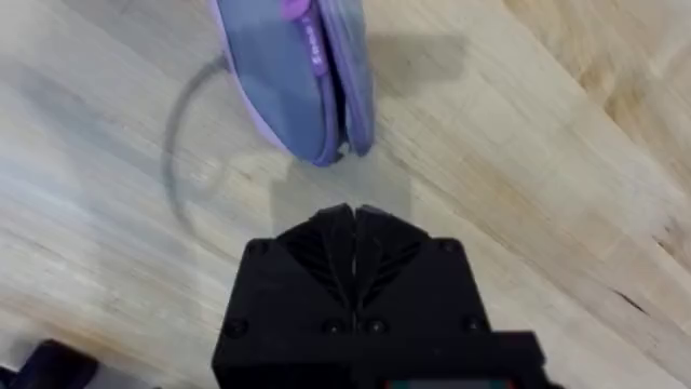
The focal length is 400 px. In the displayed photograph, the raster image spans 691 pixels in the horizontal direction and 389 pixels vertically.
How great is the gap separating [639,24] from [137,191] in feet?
1.30

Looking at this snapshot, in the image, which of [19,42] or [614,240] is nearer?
[19,42]

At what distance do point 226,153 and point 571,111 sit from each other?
0.27m

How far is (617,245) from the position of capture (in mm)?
369

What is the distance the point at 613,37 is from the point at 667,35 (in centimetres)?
4.7

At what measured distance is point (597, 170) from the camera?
1.111ft

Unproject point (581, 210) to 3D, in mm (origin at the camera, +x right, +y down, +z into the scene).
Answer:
(204, 19, 349)

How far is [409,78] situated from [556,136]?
0.443ft

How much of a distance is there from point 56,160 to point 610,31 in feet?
1.35

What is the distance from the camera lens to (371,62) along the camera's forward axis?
11.04 inches

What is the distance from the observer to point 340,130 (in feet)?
0.70

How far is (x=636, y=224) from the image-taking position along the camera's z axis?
0.36 meters

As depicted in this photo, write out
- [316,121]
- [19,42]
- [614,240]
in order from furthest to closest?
[614,240], [19,42], [316,121]

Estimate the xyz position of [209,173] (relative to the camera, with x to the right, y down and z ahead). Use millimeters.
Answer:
(-102, -11, 288)

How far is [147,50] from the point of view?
25.5cm

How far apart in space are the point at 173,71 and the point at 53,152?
99 millimetres

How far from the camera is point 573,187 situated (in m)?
0.34

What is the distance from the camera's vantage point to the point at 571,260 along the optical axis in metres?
0.37

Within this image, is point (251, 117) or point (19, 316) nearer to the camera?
point (251, 117)

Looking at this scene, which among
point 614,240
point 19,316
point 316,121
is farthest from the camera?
point 614,240

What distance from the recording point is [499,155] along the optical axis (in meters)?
0.32

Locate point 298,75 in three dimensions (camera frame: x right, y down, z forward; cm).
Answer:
(-2.7, -6.0, 20.8)

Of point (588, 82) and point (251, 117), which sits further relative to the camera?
point (588, 82)
